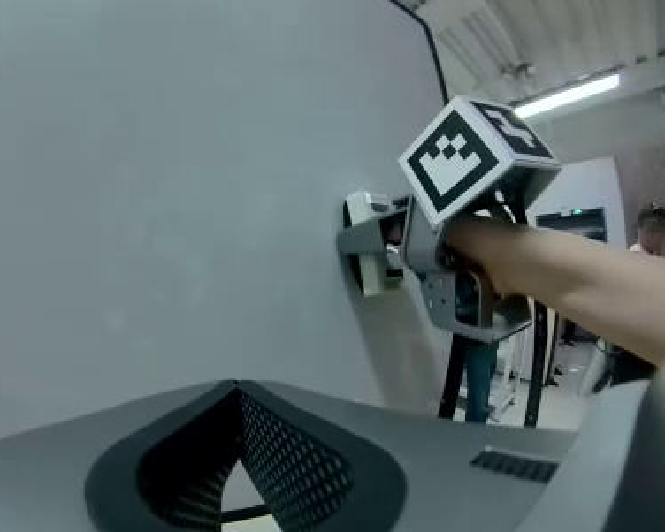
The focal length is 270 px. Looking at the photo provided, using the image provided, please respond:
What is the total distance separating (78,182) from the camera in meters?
0.140

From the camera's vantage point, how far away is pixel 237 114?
0.227 metres

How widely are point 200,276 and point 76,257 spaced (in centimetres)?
10.5

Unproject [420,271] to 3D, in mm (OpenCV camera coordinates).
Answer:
(70, 4, 221)

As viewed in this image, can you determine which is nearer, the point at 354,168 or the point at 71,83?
the point at 71,83

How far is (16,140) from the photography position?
0.331 ft

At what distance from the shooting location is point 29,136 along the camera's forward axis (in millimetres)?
108

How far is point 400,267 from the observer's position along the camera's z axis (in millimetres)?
312

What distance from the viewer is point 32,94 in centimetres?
10.4

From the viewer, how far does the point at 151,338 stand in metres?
0.180

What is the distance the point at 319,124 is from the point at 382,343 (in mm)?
277

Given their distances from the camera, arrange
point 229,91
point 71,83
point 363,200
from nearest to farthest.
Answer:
point 71,83, point 229,91, point 363,200

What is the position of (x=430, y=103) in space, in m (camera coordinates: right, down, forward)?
(0.193, -0.286, 0.452)

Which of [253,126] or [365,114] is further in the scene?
[365,114]

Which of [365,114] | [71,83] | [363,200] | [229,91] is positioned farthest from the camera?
[365,114]

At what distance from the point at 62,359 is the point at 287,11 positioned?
0.474m

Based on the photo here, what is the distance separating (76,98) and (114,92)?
0.113ft

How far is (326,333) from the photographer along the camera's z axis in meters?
0.291

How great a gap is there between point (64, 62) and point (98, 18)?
0.067 m

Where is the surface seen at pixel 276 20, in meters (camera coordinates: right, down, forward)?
(-0.047, -0.312, 0.260)

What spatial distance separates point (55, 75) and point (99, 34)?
0.064 metres

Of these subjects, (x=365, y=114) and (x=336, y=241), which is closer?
(x=336, y=241)

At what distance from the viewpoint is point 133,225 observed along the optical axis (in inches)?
6.70
